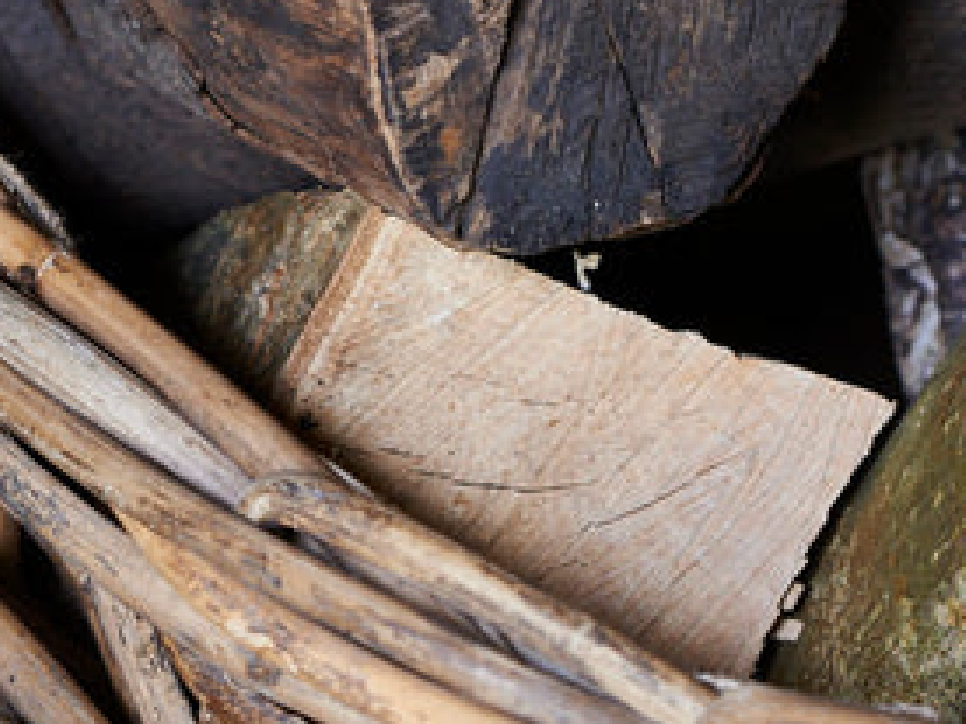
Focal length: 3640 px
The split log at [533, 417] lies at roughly 68.0 cm from the camera.
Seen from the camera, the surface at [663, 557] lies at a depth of 68.0 cm.
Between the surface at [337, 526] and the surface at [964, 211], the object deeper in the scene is the surface at [964, 211].
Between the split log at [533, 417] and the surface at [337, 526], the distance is 8.4 cm.
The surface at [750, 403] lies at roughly 67.4 cm from the camera.
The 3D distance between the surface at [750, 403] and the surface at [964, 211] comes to 14.3 cm.
